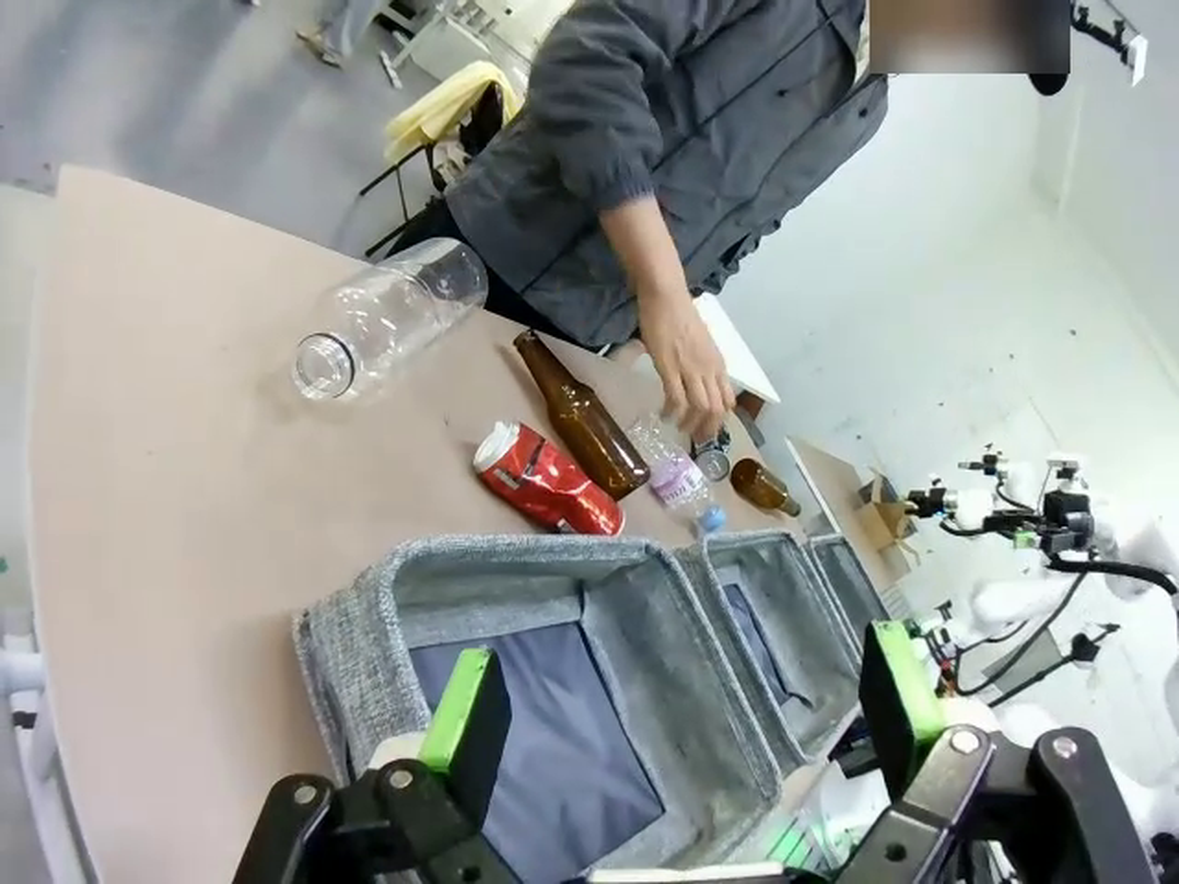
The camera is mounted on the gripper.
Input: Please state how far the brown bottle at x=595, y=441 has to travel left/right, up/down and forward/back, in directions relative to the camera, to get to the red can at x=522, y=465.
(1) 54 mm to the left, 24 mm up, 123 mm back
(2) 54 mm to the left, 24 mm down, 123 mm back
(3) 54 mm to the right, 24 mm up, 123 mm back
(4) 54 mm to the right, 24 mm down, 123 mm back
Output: 2
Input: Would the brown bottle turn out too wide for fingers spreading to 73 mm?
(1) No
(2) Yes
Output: 1
